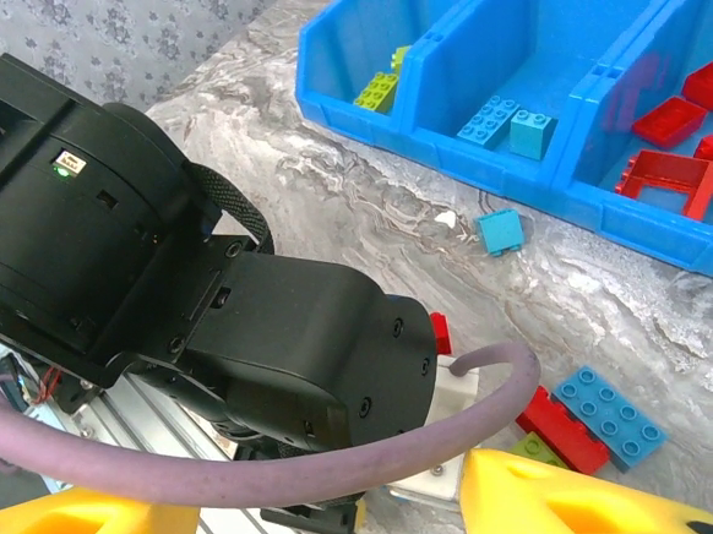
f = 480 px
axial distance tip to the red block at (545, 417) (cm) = 17.6
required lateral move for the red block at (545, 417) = right
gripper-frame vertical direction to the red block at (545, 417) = down
